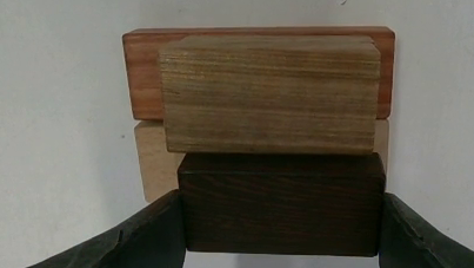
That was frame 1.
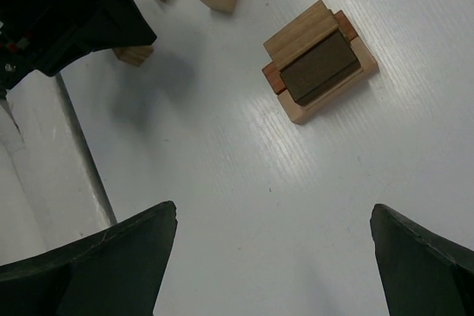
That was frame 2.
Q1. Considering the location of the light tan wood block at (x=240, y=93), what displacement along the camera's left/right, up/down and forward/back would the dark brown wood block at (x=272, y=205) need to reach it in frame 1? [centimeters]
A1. 0.8 to the left, 3.1 up, 1.1 back

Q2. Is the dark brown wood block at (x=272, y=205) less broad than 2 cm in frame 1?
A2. no

